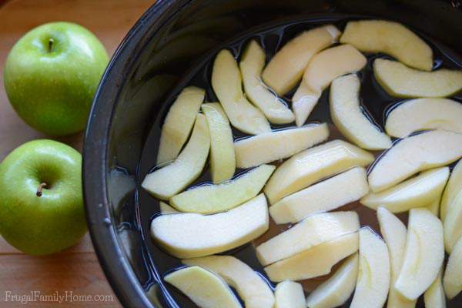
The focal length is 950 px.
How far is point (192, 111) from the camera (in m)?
0.624
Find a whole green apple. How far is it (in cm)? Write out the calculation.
Position in the image: (55, 76)
Edges: (41, 131), (68, 22)
Apparent size = √((68 - 41)² + (131 - 22)²) = 112 px
Physical size ≈ 7.3 cm
Distance = focal length · physical size / apparent size = 950 · 7.3 / 112 = 61.9 cm
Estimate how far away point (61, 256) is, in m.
0.618
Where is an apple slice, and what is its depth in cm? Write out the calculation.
Position in the image: (211, 229)
Edges: (155, 240), (268, 219)
Apparent size = √((268 - 155)² + (240 - 219)²) = 115 px
Physical size ≈ 7.0 cm
Distance = focal length · physical size / apparent size = 950 · 7.0 / 115 = 57.8 cm
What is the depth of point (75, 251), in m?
0.619
